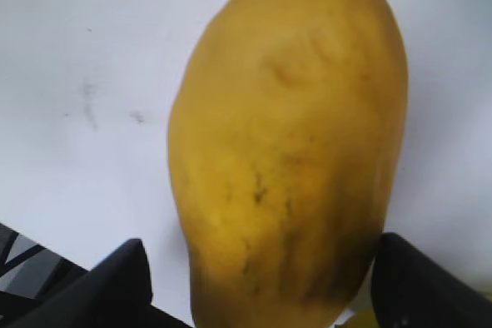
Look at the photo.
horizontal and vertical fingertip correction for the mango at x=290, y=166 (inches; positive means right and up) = (+0.2, +1.5)
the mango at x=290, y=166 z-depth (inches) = 3.6
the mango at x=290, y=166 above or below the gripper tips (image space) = above
